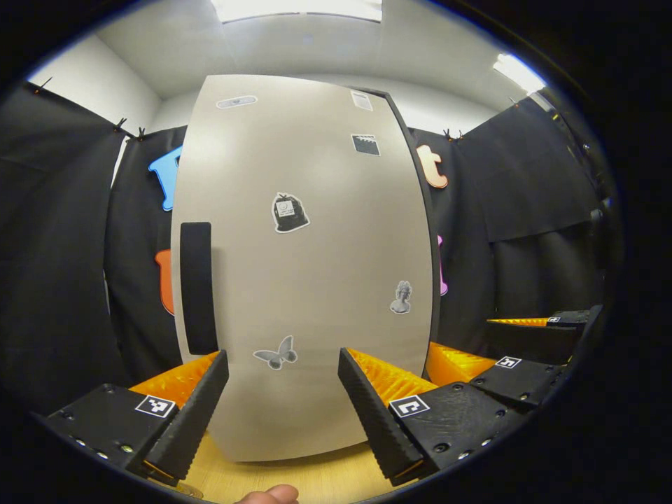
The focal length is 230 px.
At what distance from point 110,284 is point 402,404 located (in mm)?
937

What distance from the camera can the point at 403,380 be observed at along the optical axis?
0.099 m

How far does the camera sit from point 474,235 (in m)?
0.906

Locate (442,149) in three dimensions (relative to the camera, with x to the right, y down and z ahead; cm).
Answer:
(58.6, -59.0, 96.2)

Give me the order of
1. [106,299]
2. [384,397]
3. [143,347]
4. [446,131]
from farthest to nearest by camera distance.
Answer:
[446,131] → [143,347] → [106,299] → [384,397]

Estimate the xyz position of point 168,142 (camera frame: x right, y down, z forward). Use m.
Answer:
(-0.697, -0.564, 0.661)

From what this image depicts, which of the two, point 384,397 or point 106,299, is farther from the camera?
point 106,299

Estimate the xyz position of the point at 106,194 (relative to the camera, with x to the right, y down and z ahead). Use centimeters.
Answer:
(-84.9, -26.4, 48.3)

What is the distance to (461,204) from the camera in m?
0.927

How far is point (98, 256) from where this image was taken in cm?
44.9

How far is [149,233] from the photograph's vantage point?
60.2 centimetres

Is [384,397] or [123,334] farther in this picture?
[123,334]

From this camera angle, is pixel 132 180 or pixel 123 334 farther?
pixel 132 180

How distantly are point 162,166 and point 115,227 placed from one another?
0.348 m

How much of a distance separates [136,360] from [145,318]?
0.242m

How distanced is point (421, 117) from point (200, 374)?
1.522 meters

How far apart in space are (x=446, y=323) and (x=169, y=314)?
106.8cm

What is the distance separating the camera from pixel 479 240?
0.902 meters

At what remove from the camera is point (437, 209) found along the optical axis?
2.965 ft

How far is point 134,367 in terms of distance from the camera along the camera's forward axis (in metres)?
0.489

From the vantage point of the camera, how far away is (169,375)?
3.10 inches

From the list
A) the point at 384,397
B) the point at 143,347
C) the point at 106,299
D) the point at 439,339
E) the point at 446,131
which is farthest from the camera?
the point at 446,131

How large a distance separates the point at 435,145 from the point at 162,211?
4.230ft
